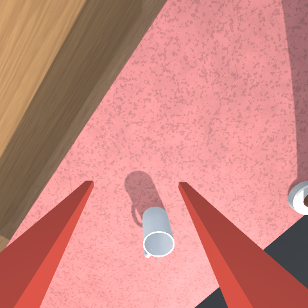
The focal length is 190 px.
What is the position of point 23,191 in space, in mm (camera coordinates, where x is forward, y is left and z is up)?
(1248, 937, -266)

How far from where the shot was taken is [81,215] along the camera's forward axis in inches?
19.58

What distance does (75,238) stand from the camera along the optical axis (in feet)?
1.699

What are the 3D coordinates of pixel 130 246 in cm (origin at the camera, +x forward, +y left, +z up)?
(53.9, 7.1, -26.9)

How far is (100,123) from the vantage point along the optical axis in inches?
16.91

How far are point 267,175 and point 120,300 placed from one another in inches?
23.04

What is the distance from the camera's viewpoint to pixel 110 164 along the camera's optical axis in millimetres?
461

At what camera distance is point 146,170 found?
18.68 inches

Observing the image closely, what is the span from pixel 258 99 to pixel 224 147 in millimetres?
128

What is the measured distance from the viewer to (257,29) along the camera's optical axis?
0.404 metres

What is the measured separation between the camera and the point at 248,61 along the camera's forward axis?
1.379 feet

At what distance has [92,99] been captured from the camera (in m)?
1.237

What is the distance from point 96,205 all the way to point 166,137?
262mm

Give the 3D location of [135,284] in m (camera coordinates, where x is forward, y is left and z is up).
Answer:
(0.583, 0.061, -0.411)

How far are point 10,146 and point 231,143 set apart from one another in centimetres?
73.8

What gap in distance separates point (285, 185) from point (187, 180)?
0.824 feet

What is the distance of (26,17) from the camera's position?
35.7cm
